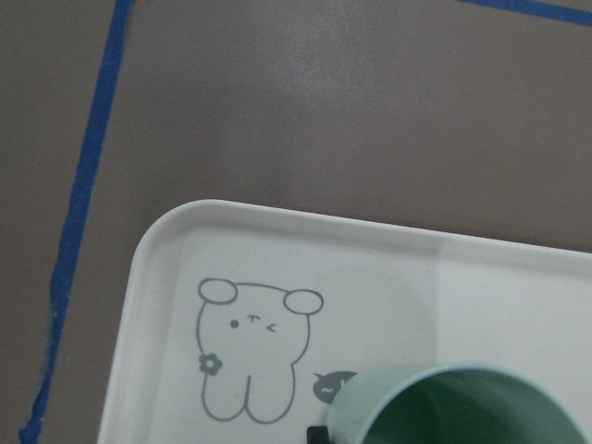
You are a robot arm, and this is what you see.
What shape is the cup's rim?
Round
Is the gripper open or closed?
Can't tell from this view
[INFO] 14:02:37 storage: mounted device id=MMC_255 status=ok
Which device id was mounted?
The mounted device id is MMC_255.
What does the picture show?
A pale green cup sits over a white tray printed with a cute animal drawing, on a grey-brown surface marked with blue lines.
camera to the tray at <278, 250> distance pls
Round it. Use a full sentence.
The distance between the lens and the tray at <278, 250> is 0.21 meters.
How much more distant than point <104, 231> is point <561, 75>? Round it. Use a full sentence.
Point <561, 75> sits deeper in the scene than point <104, 231>, by 0.04 meters.
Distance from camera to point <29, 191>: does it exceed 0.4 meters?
no
